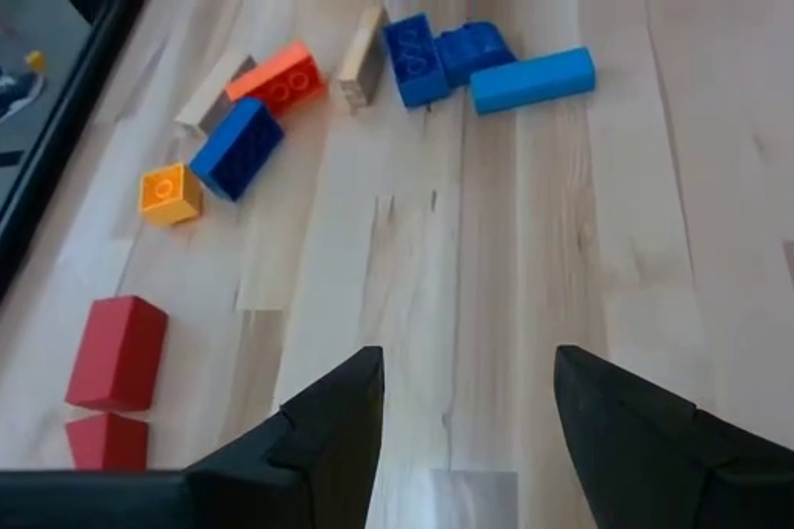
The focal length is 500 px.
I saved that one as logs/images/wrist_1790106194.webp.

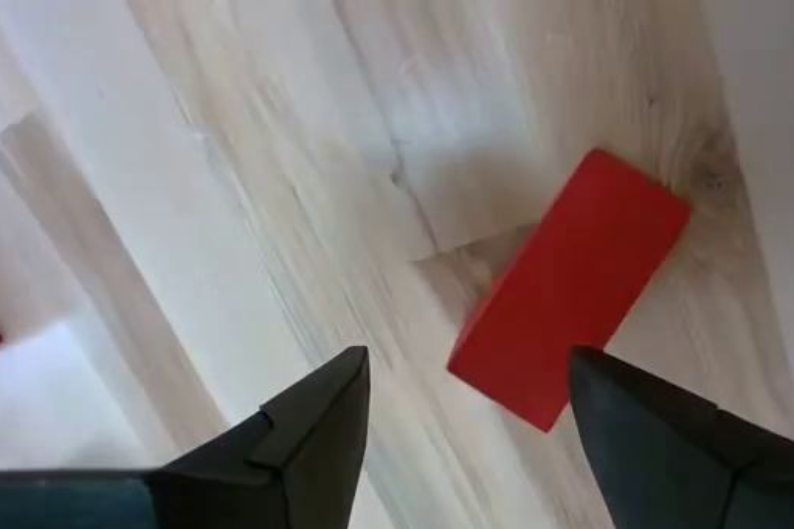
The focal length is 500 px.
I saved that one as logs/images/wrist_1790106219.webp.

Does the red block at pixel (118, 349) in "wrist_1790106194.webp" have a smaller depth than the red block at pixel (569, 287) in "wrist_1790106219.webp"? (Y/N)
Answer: N.
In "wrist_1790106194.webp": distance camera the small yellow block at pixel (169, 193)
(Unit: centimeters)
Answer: About 33.3 cm.
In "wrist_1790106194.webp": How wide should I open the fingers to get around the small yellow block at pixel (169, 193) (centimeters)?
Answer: About 4.1 cm.
